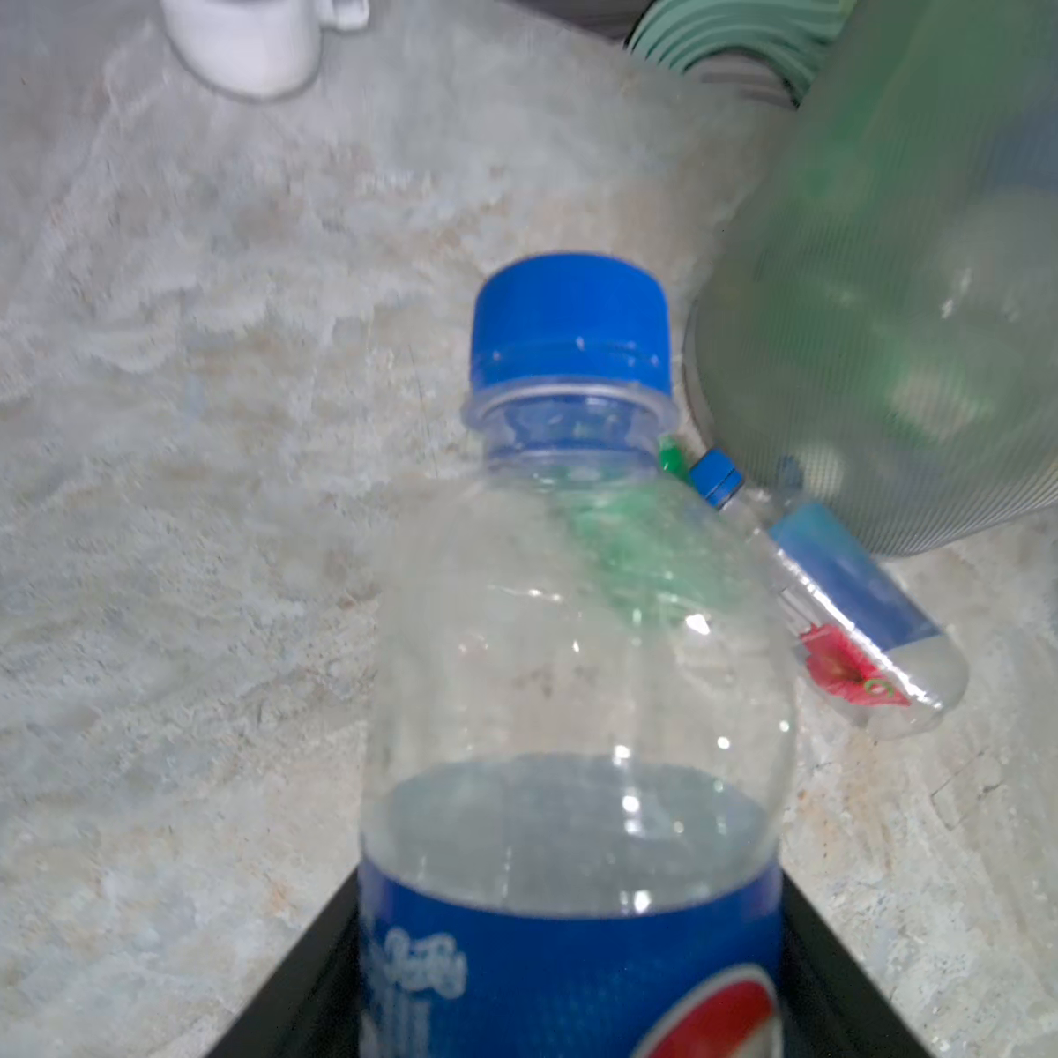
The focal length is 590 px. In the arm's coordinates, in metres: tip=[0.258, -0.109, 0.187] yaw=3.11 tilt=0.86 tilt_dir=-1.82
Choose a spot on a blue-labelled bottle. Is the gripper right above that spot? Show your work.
Blue-labelled bottle: at (527, 938)
Spot straight below the gripper: (554, 888)
Error right in the image ≈ -0.011 m
Error up in the image ≈ 0.001 m
Image right, in the arm's axes = (cos(yaw), sin(yaw)) = (cos(3.11), sin(3.11)) = (-1.000, 0.032)
Image up, in the arm's axes = (-sin(yaw), cos(yaw)) = (-0.032, -1.000)
Move = error right × image right + error up × image up = -0.011 × (-1.000, 0.032) + 0.001 × (-0.032, -1.000) = (0.011, -0.001) m
Goal = tip + move = (0.258, -0.109) + (0.011, -0.001) = (0.269, -0.110) m
Distance to move = √(0.011² + (-0.001)²) = 0.011 m
Lined up (within 0.02 m)? 0.011 < 0.02, so yes
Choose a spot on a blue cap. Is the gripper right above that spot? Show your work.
Blue cap: at (568, 317)
Spot straight below the gripper: (554, 888)
Error right in the image ≈ -0.007 m, after correcting for the viewing angle (in raw pixels, the point is right of the landing spot)
Error up in the image ≈ 0.071 m
Image right, in the arm's axes = (cos(yaw), sin(yaw)) = (cos(3.11), sin(3.11)) = (-1.000, 0.032)
Image up, in the arm's axes = (-sin(yaw), cos(yaw)) = (-0.032, -1.000)
Move = error right × image right + error up × image up = -0.007 × (-1.000, 0.032) + 0.071 × (-0.032, -1.000) = (0.005, -0.071) m
Goal = tip + move = (0.258, -0.109) + (0.005, -0.071) = (0.263, -0.180) m
Distance to move = √(0.005² + (-0.071)²) = 0.071 m
Lined up (within 0.02 m)? 0.071 ≥ 0.02, so no
